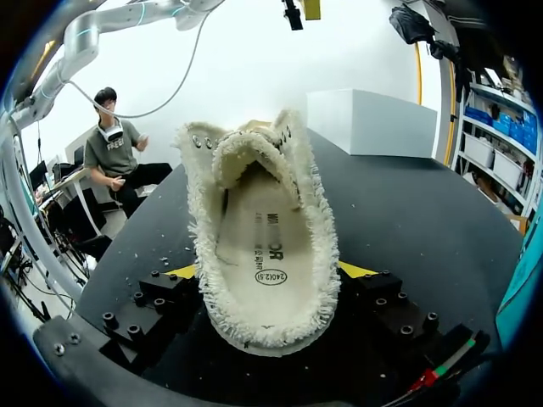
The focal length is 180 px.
i need the depth for the shoe at (264, 213)
A rough figure will do.
=> 5 in
Depth check: which is nearer the camera, the surface at (268, 97) or the surface at (335, 241)?
=> the surface at (335, 241)
Is the surface at (375, 75) farther from the camera than the surface at (155, 266), or is it the other way around?
=> the surface at (375, 75)
Q: distance between the surface at (400, 154) and the shoe at (264, 213)? A rough figure will do.
=> 16 in
From the camera's point of view, is the surface at (400, 154) more than 6 in away? (Y/N)
=> Y
